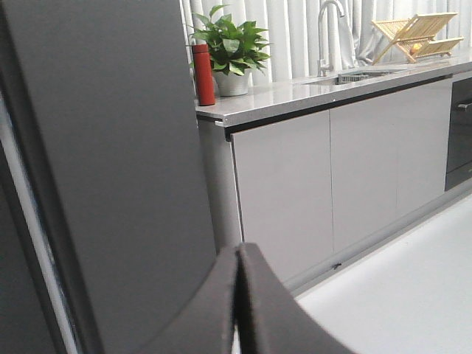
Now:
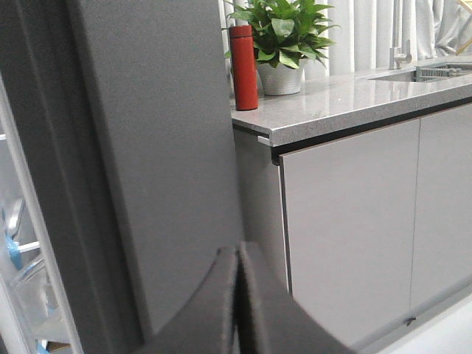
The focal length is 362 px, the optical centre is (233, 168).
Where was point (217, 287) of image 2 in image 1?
on the gripper
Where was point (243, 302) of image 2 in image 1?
on the gripper
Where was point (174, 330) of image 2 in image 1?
on the gripper
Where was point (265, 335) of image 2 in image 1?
on the gripper
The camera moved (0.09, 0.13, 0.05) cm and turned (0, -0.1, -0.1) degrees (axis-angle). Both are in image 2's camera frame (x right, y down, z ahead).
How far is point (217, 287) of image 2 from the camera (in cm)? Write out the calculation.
Same point in image 1: it moves with the camera, so can't triangulate
Estimated depth: about 8.5 cm
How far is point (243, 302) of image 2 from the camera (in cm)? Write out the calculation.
Same point in image 1: it moves with the camera, so can't triangulate
Estimated depth: about 9.3 cm
